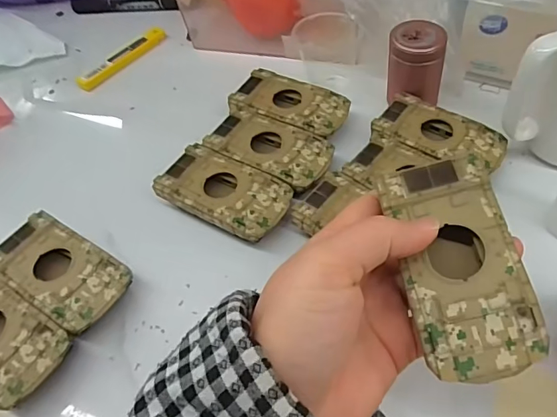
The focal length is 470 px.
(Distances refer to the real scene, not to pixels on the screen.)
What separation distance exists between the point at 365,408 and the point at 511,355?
0.205 ft

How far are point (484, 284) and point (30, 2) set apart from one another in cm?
59.6

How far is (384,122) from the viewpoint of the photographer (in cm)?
35.8

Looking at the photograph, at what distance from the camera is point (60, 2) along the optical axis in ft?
1.914

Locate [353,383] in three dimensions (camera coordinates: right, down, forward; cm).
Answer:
(3.0, 7.1, 18.7)

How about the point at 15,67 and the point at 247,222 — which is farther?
the point at 15,67

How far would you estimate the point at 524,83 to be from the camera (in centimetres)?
29.5

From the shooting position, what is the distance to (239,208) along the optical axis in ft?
1.079

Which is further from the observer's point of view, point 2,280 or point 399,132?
point 399,132

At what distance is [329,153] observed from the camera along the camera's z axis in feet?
1.166

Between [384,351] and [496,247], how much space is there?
2.64 inches

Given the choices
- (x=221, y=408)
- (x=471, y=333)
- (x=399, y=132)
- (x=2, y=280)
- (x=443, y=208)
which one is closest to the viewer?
(x=221, y=408)

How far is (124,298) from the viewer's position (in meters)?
0.321

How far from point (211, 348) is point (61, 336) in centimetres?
16.4

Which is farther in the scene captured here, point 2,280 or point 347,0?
point 347,0

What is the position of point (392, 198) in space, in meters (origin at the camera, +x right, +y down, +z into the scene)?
(0.053, -0.005, 0.212)

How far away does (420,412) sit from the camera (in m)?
0.255

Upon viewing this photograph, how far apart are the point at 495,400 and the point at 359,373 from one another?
0.113 meters

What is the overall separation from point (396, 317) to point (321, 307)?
0.065 meters

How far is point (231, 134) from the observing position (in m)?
0.373

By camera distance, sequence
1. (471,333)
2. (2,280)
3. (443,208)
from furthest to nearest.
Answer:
(2,280)
(443,208)
(471,333)

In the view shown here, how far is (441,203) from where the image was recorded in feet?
0.678

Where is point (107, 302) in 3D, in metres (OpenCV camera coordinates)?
(-0.106, 0.059, 0.306)
